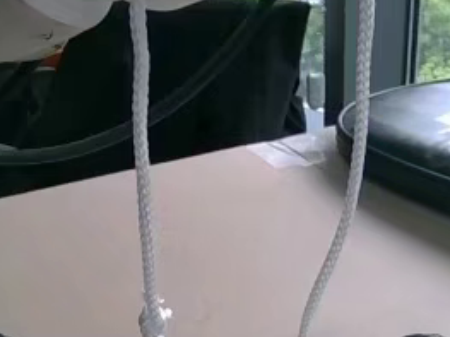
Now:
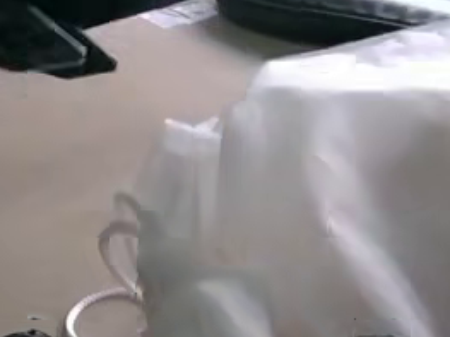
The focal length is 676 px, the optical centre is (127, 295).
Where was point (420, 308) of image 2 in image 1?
out of view
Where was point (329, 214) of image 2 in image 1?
out of view
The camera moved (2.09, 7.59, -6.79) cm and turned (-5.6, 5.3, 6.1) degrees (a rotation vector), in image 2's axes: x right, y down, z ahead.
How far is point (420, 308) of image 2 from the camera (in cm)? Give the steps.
In image 1: out of view, so can't triangulate
Depth ~ 11.4 cm
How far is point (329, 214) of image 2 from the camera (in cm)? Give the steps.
In image 1: out of view, so can't triangulate
Depth ~ 12.7 cm
